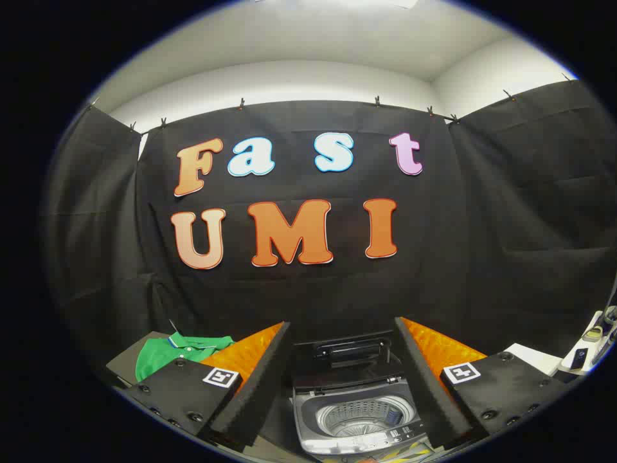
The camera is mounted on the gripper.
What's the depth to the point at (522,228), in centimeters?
65.3 centimeters

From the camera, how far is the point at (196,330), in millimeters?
1010 millimeters

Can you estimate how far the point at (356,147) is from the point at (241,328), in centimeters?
127.1 centimeters

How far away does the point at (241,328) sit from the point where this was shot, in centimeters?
98.8 centimeters

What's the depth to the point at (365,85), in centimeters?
142.2 centimeters

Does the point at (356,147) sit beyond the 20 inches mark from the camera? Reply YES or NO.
YES

